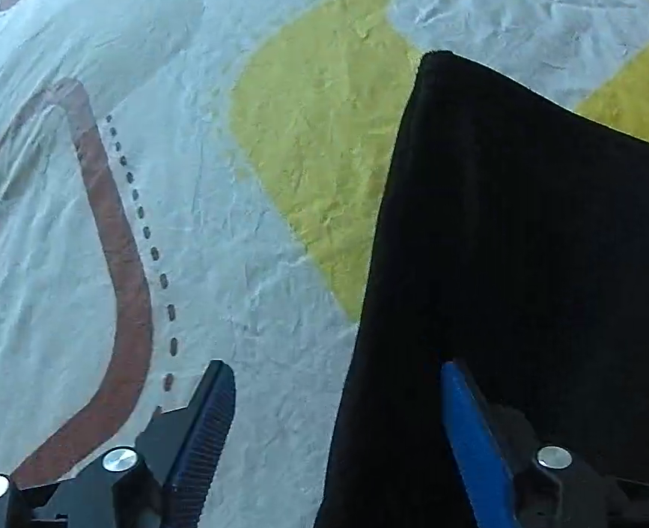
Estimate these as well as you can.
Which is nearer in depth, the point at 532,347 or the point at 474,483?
point at 474,483

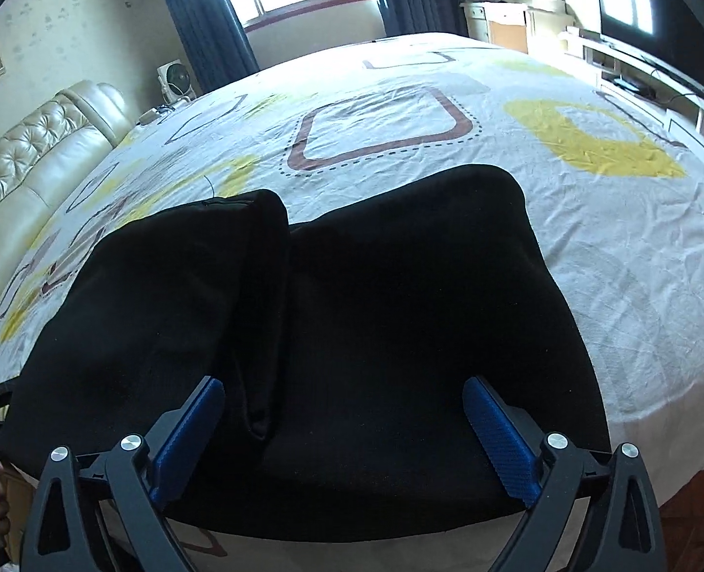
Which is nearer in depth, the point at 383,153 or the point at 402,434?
point at 402,434

